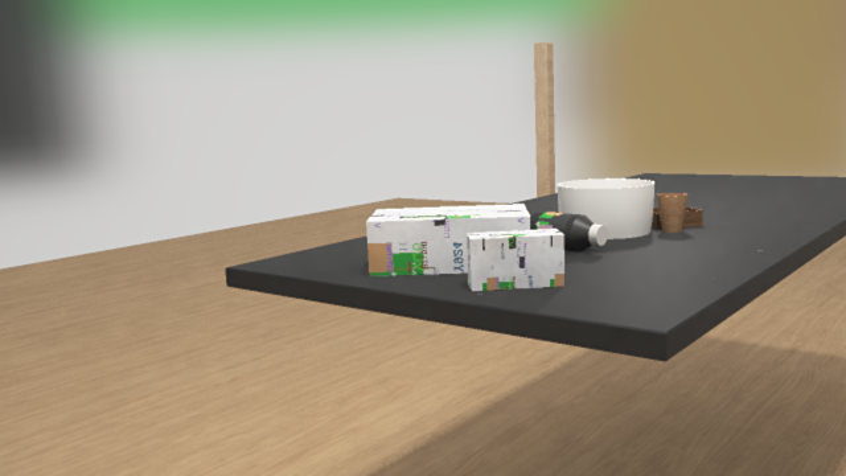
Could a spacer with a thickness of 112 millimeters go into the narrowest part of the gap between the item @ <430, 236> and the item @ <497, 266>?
nope
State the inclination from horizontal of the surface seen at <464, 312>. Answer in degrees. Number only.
90
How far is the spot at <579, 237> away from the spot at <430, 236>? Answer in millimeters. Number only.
238
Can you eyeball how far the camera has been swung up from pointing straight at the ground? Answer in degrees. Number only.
81
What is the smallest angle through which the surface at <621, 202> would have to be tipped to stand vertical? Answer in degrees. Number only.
2
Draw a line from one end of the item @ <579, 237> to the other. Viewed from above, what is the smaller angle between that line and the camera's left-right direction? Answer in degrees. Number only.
45
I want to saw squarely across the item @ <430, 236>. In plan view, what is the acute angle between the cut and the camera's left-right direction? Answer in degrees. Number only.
86
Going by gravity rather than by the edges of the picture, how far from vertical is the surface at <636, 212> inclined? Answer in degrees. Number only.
4
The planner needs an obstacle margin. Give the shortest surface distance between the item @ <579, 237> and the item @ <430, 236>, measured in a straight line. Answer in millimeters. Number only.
35
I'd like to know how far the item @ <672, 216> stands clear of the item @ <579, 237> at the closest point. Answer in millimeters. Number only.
184
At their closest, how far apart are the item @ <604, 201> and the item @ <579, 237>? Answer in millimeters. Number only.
69
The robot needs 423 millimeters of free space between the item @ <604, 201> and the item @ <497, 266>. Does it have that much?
nope
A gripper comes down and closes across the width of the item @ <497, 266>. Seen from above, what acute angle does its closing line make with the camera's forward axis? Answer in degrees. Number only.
3
